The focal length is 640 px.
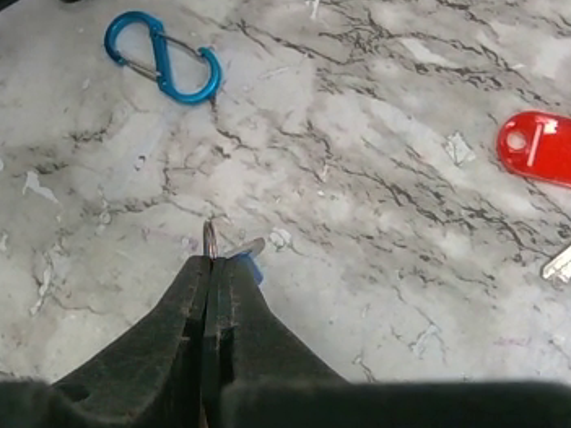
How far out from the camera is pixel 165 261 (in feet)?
0.76

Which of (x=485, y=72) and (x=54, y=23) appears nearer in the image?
(x=485, y=72)

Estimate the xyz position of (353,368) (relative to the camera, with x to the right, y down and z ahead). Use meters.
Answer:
(0.022, 0.051, 0.217)

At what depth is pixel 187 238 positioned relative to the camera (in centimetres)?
23.2

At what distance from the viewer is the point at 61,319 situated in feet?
0.77

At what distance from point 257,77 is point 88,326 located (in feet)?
0.36

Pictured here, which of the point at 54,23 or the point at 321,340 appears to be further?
the point at 54,23

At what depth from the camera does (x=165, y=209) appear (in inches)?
9.25

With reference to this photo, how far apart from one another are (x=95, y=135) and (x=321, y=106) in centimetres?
8.8

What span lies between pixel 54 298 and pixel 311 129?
114 millimetres

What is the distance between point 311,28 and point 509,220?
98mm

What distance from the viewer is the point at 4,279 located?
24.0 cm

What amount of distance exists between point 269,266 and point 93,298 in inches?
2.63

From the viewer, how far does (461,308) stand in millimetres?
215

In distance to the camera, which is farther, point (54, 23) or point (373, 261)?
point (54, 23)

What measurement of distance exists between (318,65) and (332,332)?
0.313 ft

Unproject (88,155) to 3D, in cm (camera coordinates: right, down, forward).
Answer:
(-7.6, -2.3, 24.2)

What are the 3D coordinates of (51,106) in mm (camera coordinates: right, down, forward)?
(-93, -43, 248)

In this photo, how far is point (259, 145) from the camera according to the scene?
0.764 ft

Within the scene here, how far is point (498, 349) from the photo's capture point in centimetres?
21.2

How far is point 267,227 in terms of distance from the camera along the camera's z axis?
228 millimetres
